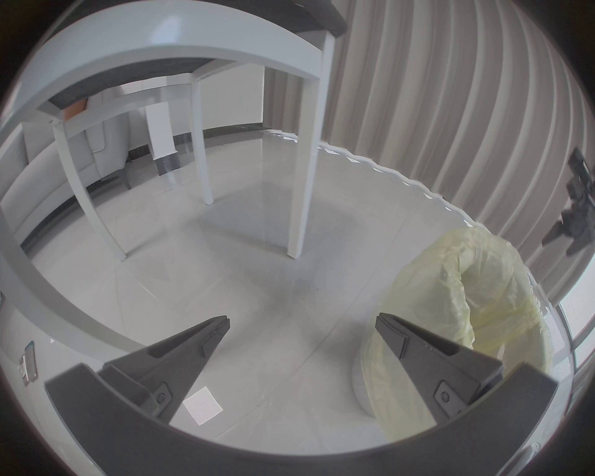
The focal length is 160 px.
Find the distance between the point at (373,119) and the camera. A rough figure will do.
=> ~93cm
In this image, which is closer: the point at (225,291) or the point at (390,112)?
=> the point at (225,291)
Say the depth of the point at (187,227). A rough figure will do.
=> ~43cm
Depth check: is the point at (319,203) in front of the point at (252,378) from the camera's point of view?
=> no
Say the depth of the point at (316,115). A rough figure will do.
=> ~19cm
